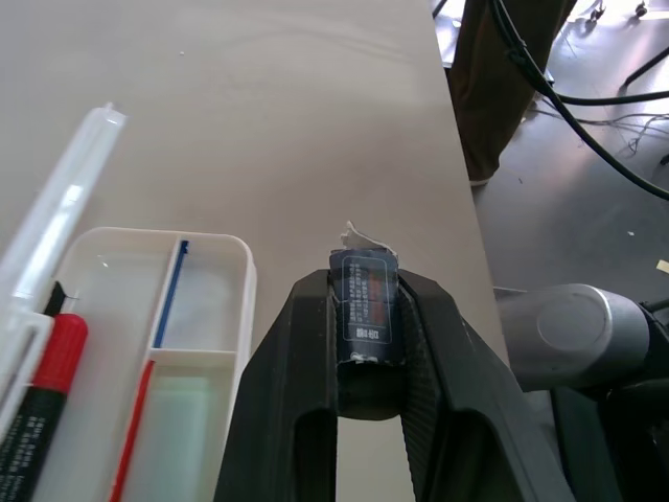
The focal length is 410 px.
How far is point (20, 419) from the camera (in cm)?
15.6
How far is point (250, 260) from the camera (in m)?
0.215
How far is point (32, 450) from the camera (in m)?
0.153
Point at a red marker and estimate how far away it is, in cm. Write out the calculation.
Location: (24, 449)
Endpoints: (22, 402), (59, 415)
Size in the image = √((59 - 22)² + (415 - 402)²) = 39 px
Physical size ≈ 1.5 cm
Depth = focal length · physical size / size in the image = 410 · 1.5 / 39 = 15.8 cm
